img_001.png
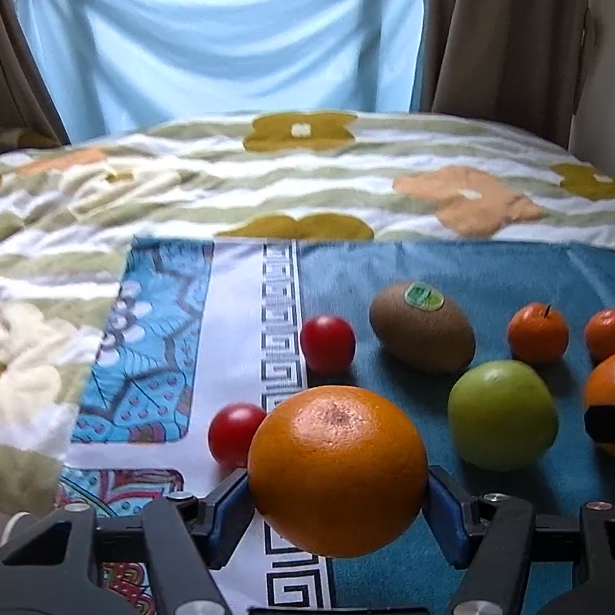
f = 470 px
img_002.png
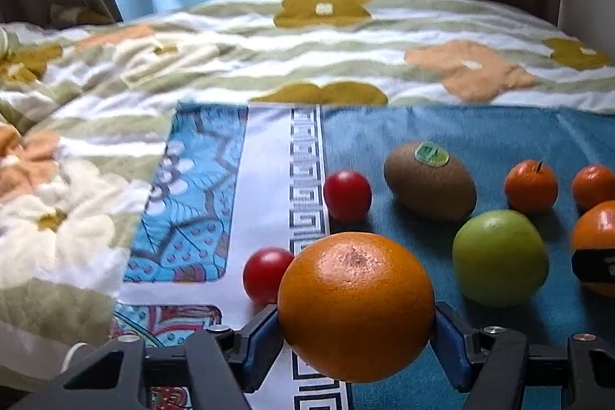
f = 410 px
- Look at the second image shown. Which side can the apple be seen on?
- Right
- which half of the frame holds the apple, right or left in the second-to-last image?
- Right
